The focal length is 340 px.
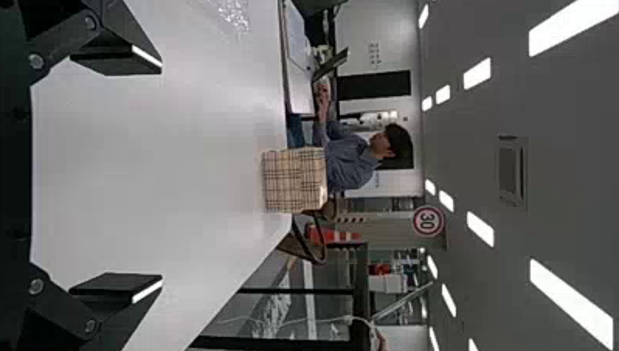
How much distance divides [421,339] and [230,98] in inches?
409.11

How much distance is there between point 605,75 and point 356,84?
656.4 cm

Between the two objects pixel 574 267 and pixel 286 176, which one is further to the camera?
pixel 574 267

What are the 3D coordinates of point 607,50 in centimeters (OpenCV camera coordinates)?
(210.6, -88.5, 233.3)

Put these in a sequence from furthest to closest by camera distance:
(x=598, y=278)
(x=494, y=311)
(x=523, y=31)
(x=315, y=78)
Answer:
1. (x=494, y=311)
2. (x=523, y=31)
3. (x=598, y=278)
4. (x=315, y=78)

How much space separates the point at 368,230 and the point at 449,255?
5.483 ft

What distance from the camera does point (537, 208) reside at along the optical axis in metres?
3.331

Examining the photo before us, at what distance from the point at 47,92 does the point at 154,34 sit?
0.123 meters

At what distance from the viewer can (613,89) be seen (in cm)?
228.2

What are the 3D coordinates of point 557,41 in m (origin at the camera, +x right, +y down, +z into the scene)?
(2.130, -1.153, 2.828)

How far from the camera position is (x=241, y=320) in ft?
8.246

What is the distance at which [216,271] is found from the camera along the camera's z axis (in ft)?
1.260

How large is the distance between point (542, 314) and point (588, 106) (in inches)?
84.82

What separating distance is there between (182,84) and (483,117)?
16.526 ft

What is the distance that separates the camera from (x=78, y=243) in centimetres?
20.6

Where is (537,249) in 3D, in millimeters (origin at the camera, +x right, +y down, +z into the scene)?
(2320, 750, 3378)

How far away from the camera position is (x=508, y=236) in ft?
13.260

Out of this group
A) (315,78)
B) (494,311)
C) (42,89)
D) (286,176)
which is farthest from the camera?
(494,311)

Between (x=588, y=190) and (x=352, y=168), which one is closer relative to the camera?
(x=352, y=168)

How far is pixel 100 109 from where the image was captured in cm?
22.7

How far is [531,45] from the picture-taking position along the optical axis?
323.1 cm

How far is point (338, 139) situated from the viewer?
7.272 feet
